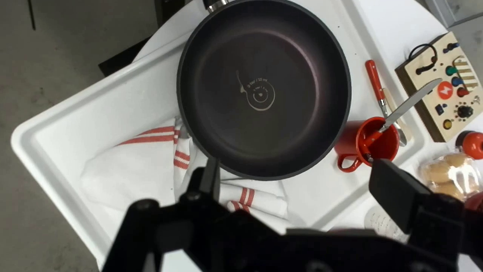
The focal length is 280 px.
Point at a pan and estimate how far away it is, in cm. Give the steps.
Position in the image: (264, 80)
Edges: (177, 90), (350, 90)
Span in the image = 350 - 177 = 173 px
Physical span ≈ 29.9 cm
Distance = focal length * physical span / span in the image = 280 * 29.9 / 173 = 48.4 cm
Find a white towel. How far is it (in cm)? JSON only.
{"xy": [136, 171], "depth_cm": 42.8}
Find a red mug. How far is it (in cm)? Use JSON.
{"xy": [359, 129], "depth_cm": 46.9}
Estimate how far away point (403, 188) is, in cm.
13.2
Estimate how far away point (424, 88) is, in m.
0.43
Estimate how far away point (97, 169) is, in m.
0.43
